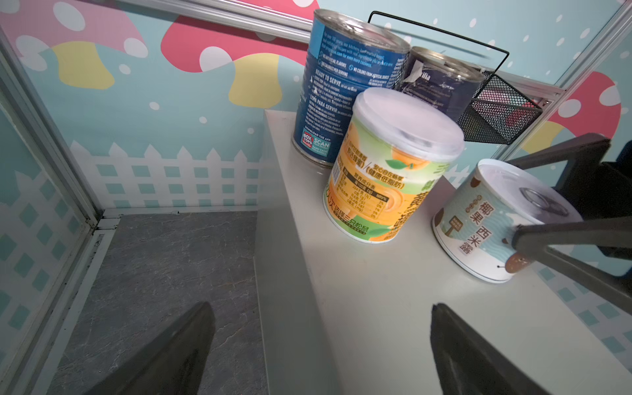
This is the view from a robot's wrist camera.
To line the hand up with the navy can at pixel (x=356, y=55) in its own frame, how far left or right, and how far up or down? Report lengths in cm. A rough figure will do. 3 centimeters right, then 10 centimeters up
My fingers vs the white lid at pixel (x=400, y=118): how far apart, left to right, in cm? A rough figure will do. 5 centimeters right
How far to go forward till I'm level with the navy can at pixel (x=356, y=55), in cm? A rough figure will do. 13 centimeters
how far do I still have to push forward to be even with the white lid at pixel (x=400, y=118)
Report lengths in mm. 76 millimeters
